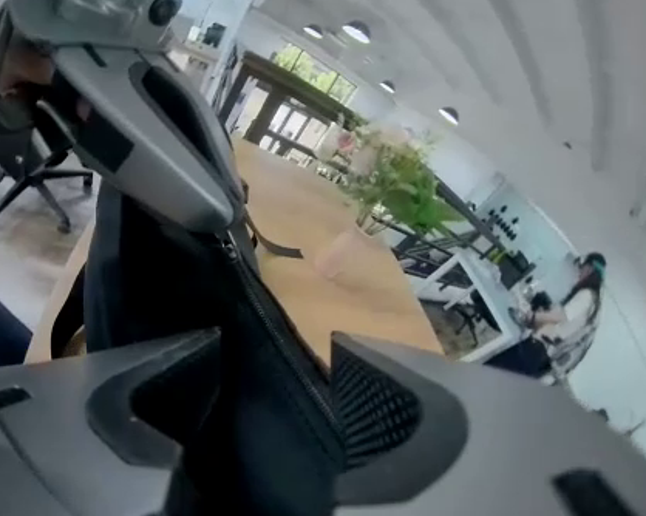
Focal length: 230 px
In this image, the depth of the spot at 124,112 is roughly six centimetres.
In this image, the depth of the spot at 367,291 is roughly fifty-five centimetres.
In this image, the depth of the spot at 465,319 is roughly two hundred seventy-nine centimetres.
